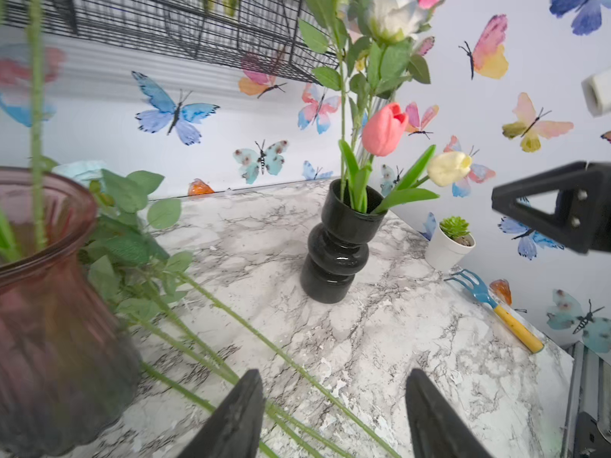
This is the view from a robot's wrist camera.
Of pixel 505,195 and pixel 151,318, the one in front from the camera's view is pixel 505,195.
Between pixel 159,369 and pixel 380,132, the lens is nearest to pixel 380,132.
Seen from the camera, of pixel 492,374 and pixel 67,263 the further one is pixel 492,374.
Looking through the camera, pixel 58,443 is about 225 millimeters away.
